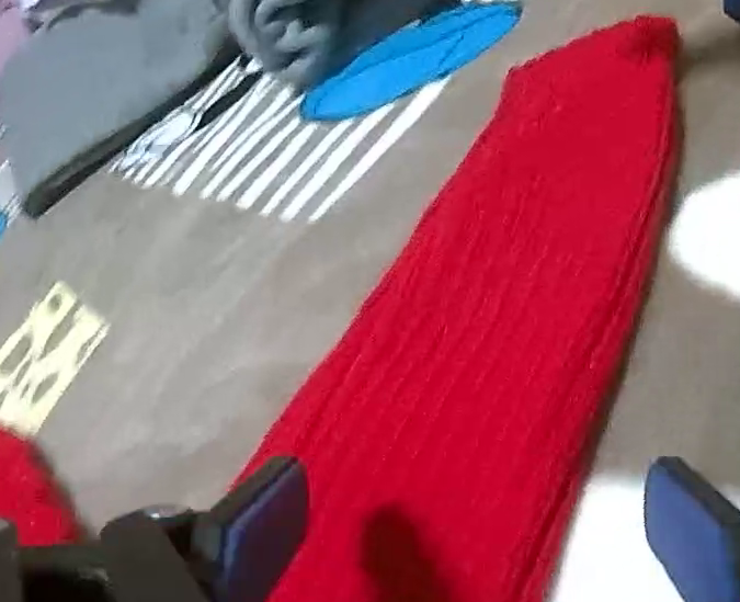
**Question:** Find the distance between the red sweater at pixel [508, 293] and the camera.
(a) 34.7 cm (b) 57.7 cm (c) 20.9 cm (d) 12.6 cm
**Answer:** c

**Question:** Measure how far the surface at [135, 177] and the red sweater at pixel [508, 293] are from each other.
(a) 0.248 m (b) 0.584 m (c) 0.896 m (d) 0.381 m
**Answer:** d

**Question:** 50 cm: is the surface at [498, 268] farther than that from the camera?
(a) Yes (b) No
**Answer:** b

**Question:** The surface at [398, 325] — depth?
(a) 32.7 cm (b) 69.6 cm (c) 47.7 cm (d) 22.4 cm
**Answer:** d

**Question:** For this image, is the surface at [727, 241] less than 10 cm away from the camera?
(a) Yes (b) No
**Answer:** b

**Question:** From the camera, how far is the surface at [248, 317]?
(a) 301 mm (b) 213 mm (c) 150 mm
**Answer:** a

